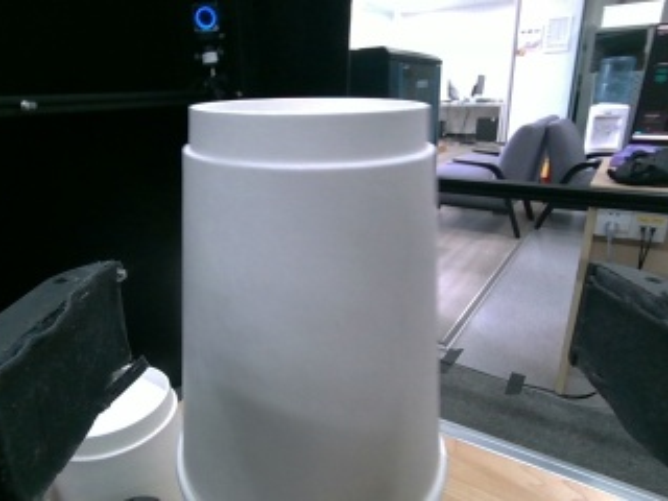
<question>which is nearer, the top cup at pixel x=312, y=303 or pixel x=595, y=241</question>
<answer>The top cup at pixel x=312, y=303</answer>
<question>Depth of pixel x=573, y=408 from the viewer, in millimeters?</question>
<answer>About 1568 mm</answer>
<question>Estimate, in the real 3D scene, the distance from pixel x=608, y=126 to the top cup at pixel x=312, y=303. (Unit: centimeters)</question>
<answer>About 496.4 cm</answer>
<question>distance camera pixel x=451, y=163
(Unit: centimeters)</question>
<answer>About 351.0 cm</answer>
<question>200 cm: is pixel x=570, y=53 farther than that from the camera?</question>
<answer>Yes</answer>
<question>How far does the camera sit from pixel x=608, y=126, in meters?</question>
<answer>About 4.235 m</answer>
